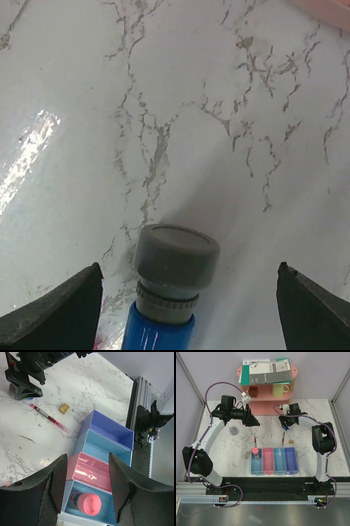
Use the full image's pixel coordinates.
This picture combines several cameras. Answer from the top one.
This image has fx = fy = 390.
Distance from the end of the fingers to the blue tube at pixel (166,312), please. ~1.6 centimeters.
